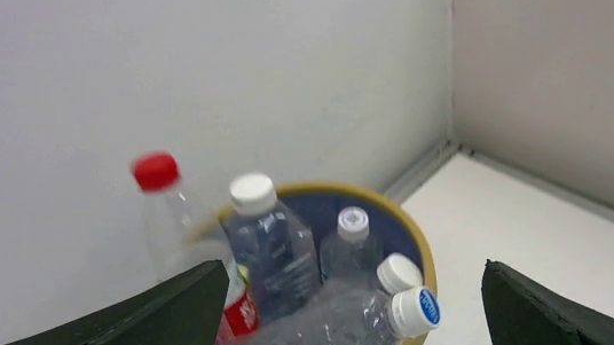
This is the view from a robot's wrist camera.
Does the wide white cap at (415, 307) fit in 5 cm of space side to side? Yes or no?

yes

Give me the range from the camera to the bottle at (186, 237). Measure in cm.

36.2

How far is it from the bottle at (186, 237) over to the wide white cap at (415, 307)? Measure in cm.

19.6

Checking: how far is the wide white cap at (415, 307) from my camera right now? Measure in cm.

29.1

